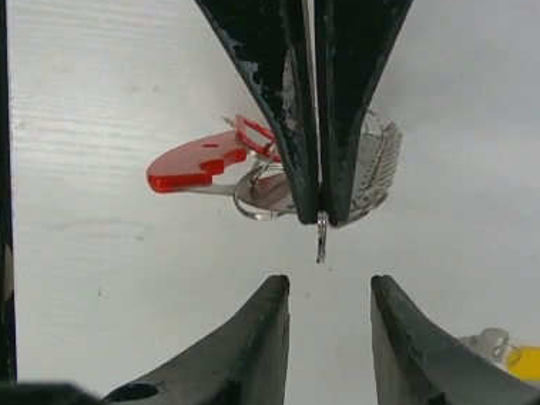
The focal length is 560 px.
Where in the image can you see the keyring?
(198, 164)

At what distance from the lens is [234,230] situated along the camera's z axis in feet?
1.02

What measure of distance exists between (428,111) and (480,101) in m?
0.03

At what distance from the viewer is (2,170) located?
0.976 ft

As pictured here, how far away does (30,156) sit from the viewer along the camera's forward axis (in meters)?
0.30

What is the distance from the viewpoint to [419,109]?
0.29 m

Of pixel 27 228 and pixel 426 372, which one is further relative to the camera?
pixel 27 228

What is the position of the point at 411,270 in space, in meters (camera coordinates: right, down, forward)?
(0.084, 0.040, 0.324)

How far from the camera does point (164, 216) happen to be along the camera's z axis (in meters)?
0.31

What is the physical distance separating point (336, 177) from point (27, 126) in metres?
0.21

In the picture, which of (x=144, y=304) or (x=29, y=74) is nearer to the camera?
(x=29, y=74)

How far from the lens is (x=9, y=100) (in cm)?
28.7

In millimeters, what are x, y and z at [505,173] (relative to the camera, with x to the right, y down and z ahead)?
(136, -17, 308)

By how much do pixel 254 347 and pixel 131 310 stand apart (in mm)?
245

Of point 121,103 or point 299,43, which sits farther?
point 121,103

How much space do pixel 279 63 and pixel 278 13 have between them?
0.01 meters

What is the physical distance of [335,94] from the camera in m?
0.11

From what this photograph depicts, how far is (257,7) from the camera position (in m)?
0.09
